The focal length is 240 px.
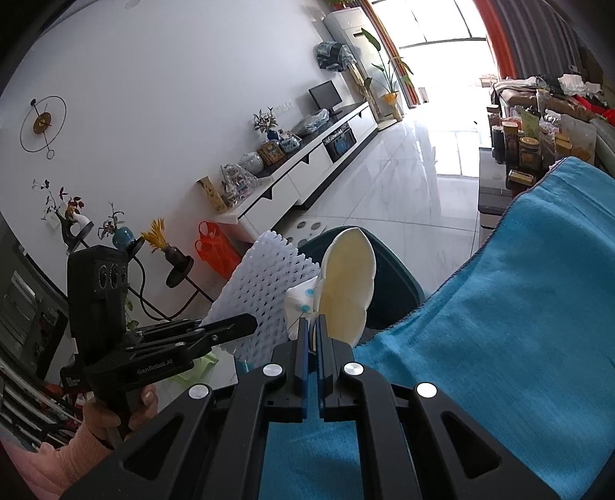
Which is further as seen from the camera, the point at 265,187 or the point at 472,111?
the point at 472,111

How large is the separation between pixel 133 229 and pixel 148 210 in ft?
0.54

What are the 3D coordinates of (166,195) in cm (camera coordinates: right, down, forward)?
(-97.1, -49.3, 134.2)

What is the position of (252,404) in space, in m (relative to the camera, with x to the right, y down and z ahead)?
(-0.017, 0.041, 0.062)

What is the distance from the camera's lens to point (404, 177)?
1591 mm

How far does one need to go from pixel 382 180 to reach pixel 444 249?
870 millimetres

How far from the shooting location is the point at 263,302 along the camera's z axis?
0.807ft

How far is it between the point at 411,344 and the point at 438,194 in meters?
1.50

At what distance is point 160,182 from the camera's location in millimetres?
1294

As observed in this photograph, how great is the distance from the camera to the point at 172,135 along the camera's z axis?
1.25 meters

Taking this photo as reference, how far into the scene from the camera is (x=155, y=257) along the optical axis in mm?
1324

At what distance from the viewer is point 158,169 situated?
4.133 feet

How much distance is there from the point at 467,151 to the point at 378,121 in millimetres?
1392

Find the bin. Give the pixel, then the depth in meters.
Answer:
(392, 285), 0.255 meters

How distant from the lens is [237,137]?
160.1 cm

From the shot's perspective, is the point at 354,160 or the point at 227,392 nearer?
the point at 227,392

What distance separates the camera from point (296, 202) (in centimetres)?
172.8

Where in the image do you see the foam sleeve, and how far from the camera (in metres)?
[265,292], 0.249 metres

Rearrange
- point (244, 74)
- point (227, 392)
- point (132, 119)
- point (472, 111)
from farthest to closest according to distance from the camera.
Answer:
point (472, 111), point (244, 74), point (132, 119), point (227, 392)
